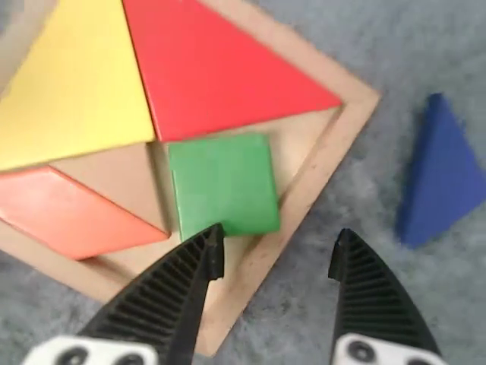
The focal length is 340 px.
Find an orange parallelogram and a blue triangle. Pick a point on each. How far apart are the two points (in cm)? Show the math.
Orange parallelogram: pixel (77, 217), depth ≈ 12.7 cm
Blue triangle: pixel (440, 183), depth ≈ 13.9 cm
Difference across the image ≈ 14.1 cm
Depth difference = 13.9 − 12.7 = 1.2 cm
Straight-line distance = √(difference across the image² + depth difference²) = √(14.1² + 1.2²) = 14.2 cm
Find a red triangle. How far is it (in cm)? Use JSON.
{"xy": [216, 68], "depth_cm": 12.7}
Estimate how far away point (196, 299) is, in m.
0.10
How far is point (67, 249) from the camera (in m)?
0.13
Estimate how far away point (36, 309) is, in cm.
14.2
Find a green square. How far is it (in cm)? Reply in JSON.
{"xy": [222, 183], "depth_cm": 13.1}
